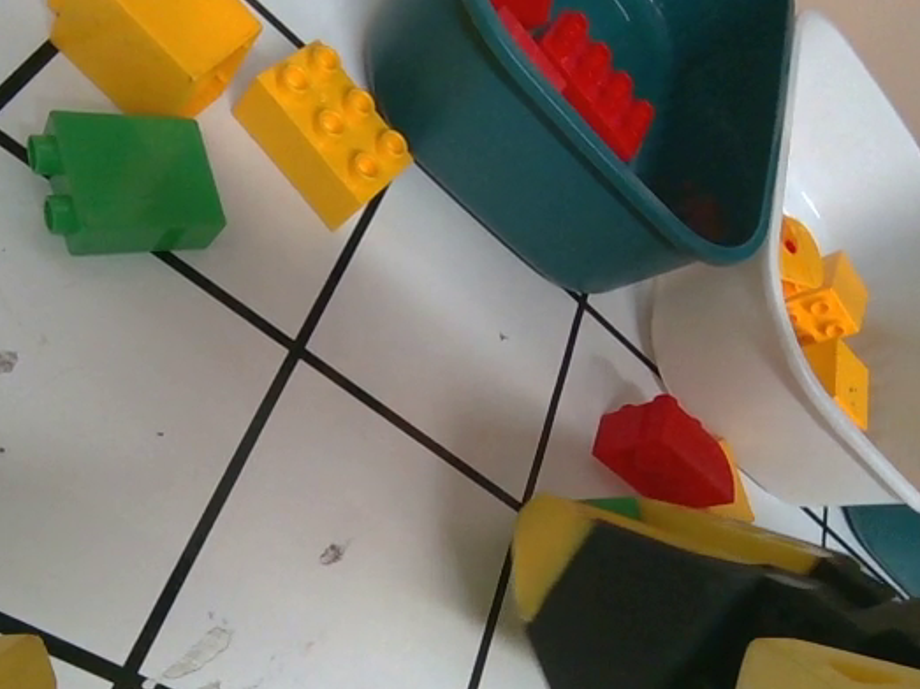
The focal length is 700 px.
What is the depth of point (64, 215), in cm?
16.7
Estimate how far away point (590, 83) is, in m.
0.295
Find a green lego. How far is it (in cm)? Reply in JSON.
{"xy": [125, 180], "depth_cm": 17.4}
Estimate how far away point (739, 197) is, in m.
0.274
